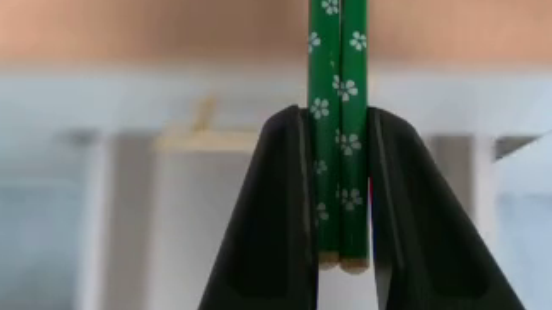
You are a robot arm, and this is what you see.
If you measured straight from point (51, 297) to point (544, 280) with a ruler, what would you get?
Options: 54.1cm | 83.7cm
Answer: 83.7cm
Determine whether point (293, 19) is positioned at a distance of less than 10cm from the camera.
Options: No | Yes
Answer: No
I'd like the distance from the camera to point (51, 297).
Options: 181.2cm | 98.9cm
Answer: 98.9cm
